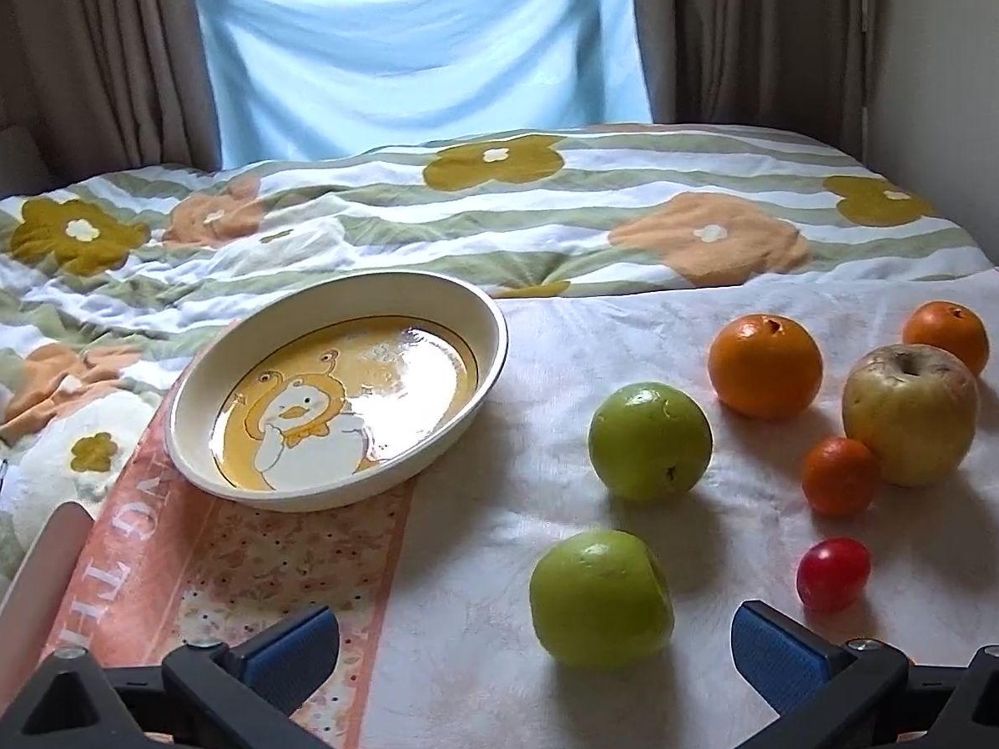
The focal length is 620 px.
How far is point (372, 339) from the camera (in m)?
0.380
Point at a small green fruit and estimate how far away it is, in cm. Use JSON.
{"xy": [602, 609], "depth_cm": 20.2}
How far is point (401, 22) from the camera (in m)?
1.214
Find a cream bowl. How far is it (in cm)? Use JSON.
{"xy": [426, 296], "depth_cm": 38.0}
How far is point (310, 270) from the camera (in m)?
0.870
